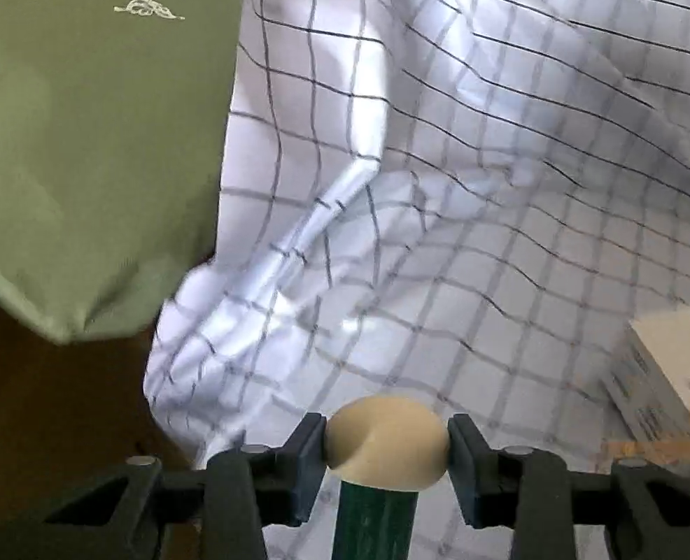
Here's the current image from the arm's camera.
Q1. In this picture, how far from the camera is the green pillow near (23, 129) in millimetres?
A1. Approximately 203 mm.

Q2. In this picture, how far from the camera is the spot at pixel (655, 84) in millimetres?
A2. Approximately 383 mm.

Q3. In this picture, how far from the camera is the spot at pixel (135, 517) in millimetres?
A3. Approximately 72 mm.

